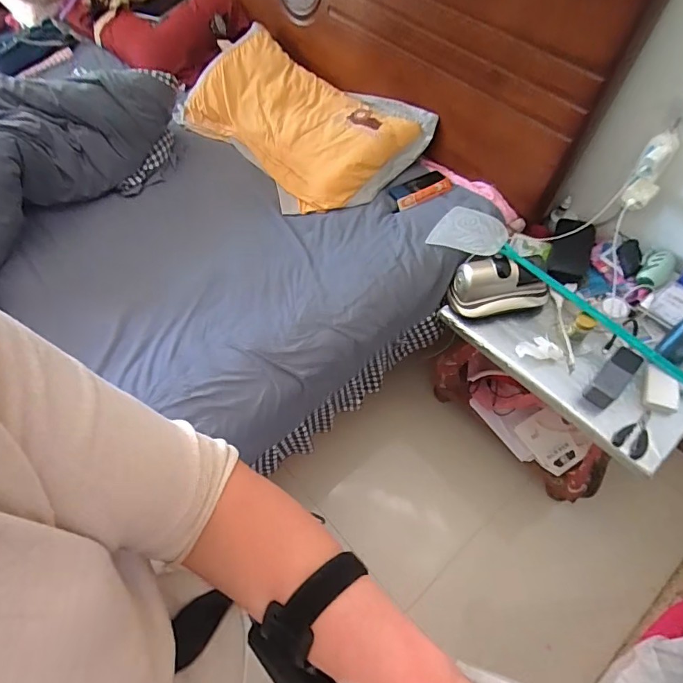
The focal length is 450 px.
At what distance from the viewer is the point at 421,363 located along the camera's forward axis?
1444mm

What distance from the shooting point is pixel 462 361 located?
1.237 metres

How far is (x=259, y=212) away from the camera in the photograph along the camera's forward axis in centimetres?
120.1

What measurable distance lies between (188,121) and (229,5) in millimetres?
388

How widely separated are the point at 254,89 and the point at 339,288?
0.695m

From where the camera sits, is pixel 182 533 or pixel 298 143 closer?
pixel 182 533

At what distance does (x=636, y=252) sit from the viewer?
1.061 m

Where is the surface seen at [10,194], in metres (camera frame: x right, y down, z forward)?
(-0.792, -0.351, 1.084)

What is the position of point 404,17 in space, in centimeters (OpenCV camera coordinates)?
(14.8, -76.2, 108.9)

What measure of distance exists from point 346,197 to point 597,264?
62.3 centimetres

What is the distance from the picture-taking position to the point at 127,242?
123.8 centimetres

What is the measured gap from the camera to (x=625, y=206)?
3.208ft

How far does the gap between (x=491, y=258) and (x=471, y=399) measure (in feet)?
1.553

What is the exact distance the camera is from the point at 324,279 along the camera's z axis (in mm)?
1108

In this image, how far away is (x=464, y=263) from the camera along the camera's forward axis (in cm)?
103.1

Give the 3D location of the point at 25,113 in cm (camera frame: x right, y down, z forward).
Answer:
(-77.6, -56.0, 111.8)

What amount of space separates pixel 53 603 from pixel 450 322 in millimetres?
980

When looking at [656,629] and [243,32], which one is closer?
[656,629]

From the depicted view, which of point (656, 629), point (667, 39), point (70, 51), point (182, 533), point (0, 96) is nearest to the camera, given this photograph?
point (182, 533)

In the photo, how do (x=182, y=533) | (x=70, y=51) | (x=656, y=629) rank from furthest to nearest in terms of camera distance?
(x=70, y=51) → (x=656, y=629) → (x=182, y=533)

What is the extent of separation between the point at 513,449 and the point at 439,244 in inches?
24.16

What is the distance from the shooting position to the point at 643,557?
138.5 centimetres

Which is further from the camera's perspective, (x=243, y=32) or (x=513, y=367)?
(x=243, y=32)
